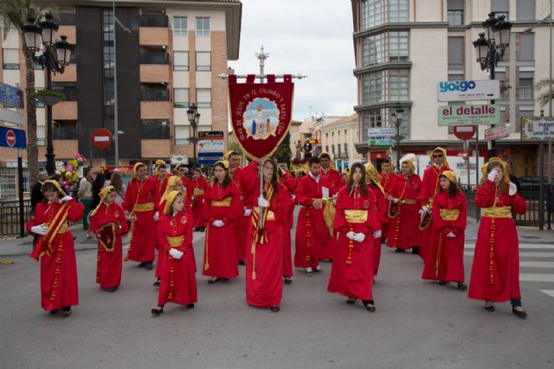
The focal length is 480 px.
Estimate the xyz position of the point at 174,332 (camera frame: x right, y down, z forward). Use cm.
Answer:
(-115, 166, 543)

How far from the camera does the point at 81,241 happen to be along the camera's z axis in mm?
12719

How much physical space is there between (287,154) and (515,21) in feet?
127

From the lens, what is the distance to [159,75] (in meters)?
39.1

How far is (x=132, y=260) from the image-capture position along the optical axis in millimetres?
9375

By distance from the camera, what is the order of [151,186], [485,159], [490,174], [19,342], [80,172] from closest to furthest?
[19,342] < [490,174] < [151,186] < [80,172] < [485,159]

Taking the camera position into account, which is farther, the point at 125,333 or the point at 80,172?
the point at 80,172

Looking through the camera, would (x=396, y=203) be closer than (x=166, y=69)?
Yes

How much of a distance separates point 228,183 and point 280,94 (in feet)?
6.70

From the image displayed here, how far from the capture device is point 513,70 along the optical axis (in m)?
40.2

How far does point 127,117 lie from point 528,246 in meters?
33.7

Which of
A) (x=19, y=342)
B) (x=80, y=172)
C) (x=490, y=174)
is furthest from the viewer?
(x=80, y=172)

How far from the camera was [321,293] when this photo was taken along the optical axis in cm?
718

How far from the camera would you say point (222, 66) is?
4059 cm

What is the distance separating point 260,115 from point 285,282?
2.87m

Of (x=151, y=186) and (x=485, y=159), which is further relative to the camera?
(x=485, y=159)

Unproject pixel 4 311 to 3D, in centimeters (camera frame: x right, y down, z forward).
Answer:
(-359, 168, 639)

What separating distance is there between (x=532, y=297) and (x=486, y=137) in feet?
24.3

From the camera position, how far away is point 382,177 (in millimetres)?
11875

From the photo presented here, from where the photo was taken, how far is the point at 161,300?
610 cm

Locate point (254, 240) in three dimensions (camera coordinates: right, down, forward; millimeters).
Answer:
(-300, 766, 6598)

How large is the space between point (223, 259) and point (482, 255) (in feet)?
12.7

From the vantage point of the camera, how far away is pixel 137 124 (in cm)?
3931
